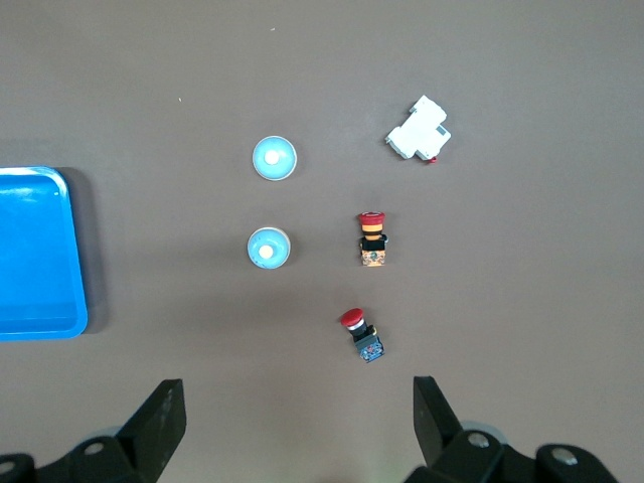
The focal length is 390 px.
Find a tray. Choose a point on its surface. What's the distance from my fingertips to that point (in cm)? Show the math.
Where the fingertips would meet: pixel (298, 384), depth ≈ 16.4 cm
Tray: pixel (43, 306), depth ≈ 62.1 cm
Ahead = object depth - fingertip depth = 62.1 - 16.4 = 45.7 cm
Right of the fingertips ≈ -44.1 cm
Down from the fingertips ≈ 4.2 cm
Distance = √(ahead² + right² + down²) = √(45.7² + (-44.1)² + 4.2²) = 63.6 cm
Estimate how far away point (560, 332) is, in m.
0.61
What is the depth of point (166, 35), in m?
0.55
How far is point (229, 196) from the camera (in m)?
0.59
